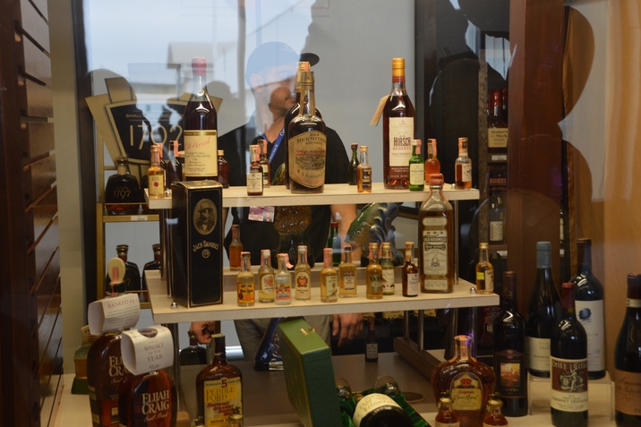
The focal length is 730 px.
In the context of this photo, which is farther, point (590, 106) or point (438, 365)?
point (590, 106)

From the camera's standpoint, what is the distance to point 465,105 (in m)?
2.55

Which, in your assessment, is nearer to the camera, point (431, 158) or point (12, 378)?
point (12, 378)

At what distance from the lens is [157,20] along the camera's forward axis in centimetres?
230

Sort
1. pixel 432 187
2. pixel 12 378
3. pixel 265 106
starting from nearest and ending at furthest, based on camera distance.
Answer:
1. pixel 12 378
2. pixel 432 187
3. pixel 265 106

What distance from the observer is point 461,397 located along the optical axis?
6.46ft

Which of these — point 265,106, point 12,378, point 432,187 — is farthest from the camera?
point 265,106

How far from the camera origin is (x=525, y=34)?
94.8 inches

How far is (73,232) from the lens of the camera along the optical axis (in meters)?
2.32

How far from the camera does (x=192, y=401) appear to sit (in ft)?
6.85

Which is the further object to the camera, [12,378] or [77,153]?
[77,153]

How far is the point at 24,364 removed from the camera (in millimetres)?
1561

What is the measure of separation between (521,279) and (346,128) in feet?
2.53

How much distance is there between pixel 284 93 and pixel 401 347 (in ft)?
3.06

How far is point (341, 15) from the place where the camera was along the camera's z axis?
7.95 feet

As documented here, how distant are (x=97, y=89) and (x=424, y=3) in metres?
1.12

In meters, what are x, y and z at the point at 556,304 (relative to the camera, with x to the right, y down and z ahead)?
(0.72, 0.28, 2.22)

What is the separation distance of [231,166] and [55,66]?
2.04ft

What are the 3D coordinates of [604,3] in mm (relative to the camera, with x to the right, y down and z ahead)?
(916, -678, 2352)

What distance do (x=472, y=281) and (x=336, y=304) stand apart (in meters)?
0.79

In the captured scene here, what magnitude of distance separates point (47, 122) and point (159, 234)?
0.49 meters

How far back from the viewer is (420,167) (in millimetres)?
2044

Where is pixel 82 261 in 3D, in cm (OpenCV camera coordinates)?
(-76, 15, 233)
